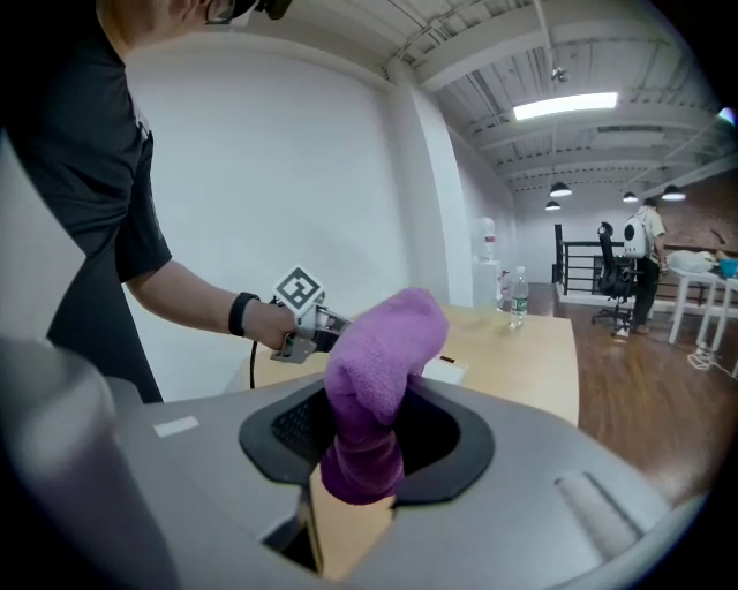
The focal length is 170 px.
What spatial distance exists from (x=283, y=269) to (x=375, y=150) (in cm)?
106.8

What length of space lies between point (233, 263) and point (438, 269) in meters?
1.303

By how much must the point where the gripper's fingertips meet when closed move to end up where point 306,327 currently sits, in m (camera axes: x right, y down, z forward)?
(-0.094, 0.005, 0.156)

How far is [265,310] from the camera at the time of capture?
26.3 cm

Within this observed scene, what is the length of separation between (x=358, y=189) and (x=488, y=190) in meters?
3.405

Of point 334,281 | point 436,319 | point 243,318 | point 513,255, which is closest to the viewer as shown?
point 436,319

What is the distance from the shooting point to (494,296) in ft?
5.345

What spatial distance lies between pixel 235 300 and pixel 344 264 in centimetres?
77.0

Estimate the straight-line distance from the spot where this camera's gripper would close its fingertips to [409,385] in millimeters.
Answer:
36

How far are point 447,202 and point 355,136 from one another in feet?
2.754

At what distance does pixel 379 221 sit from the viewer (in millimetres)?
1140

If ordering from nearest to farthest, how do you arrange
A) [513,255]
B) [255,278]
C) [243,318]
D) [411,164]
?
[243,318], [255,278], [411,164], [513,255]

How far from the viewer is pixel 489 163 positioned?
3.071 m

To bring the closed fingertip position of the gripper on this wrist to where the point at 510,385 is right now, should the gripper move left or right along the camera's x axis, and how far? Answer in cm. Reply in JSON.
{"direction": "right", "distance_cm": 35.3}

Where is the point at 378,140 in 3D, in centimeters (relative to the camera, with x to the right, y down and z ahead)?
(6.5, -115.3, 107.9)

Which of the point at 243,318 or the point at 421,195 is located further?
the point at 421,195

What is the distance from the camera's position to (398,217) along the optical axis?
4.078ft

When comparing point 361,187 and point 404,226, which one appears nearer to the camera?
point 361,187

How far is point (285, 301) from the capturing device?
0.254 meters

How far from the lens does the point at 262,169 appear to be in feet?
2.181

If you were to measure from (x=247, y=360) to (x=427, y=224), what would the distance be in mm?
1429

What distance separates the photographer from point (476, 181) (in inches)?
98.98

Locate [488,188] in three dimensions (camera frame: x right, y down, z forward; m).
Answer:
(2.427, -2.121, 2.872)

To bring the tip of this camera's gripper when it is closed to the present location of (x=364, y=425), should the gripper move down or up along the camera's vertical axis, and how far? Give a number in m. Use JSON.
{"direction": "down", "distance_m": 0.020}

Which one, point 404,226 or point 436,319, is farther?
point 404,226

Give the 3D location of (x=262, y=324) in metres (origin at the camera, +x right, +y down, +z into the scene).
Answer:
(-0.176, 0.054, 0.256)

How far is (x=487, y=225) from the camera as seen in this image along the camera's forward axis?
5.065ft
